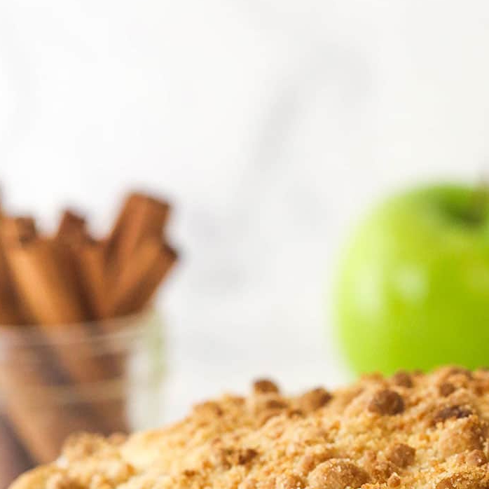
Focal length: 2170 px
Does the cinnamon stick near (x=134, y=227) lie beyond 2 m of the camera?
no
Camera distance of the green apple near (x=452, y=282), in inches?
It's about 30.2 in away.
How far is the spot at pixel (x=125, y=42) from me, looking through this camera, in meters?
Approximately 0.919 m.
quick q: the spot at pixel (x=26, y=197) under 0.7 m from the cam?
no
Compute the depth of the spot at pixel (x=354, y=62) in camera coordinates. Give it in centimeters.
Somewhere near 90.1 cm.
